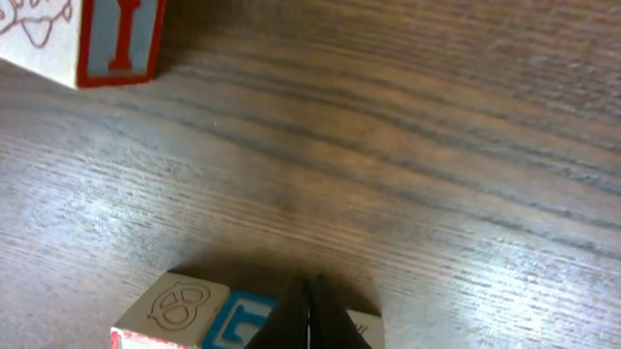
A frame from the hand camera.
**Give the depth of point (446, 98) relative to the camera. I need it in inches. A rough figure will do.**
Around 4 inches

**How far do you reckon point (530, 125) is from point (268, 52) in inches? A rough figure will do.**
Around 3 inches

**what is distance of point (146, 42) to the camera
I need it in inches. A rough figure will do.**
Around 4 inches

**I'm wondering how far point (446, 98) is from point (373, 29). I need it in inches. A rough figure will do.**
Around 1 inch

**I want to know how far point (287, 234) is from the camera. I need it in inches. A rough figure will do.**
Around 5 inches

